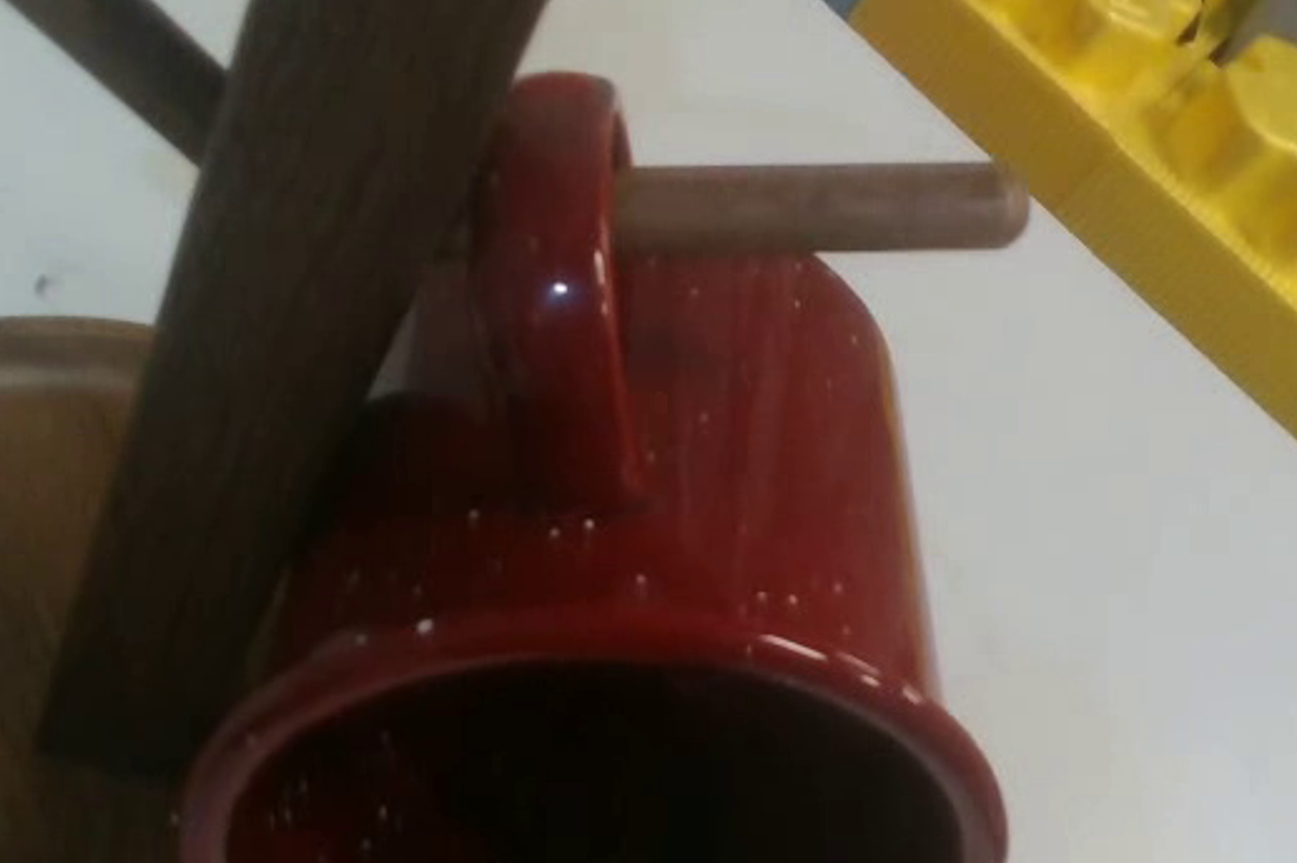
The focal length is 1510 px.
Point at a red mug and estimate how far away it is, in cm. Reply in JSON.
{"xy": [600, 625], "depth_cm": 15.3}
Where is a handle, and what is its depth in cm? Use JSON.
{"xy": [545, 199], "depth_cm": 15.1}
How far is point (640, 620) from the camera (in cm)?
15.4
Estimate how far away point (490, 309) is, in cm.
15.5
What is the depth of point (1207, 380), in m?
0.47
